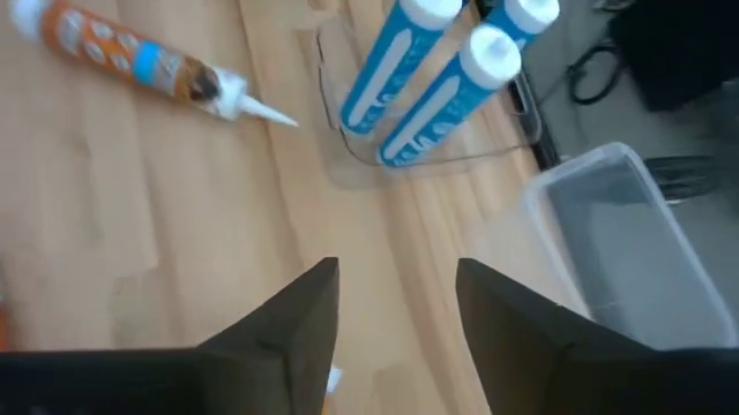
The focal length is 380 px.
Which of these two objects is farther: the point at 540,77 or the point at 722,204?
the point at 722,204

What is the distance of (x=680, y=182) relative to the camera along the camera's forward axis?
1.22 metres

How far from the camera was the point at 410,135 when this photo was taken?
397 millimetres

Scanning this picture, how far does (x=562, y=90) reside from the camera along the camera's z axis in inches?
76.06

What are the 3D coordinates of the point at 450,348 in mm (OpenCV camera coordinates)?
(102, 166, 450)

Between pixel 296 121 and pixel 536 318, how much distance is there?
43.4 cm

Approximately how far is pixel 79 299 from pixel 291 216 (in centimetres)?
21.5

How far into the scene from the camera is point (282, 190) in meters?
0.44

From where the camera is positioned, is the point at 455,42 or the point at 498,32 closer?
the point at 498,32

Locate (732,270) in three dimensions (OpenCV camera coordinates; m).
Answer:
(1.943, 0.313, 1.970)

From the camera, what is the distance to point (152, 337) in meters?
0.36

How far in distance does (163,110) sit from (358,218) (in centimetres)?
25.3

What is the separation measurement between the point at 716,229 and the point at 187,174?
2.64 meters

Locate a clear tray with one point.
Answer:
(345,161)

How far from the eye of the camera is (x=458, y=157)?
52.9 centimetres

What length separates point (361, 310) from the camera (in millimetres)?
428

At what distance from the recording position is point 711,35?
1.76m
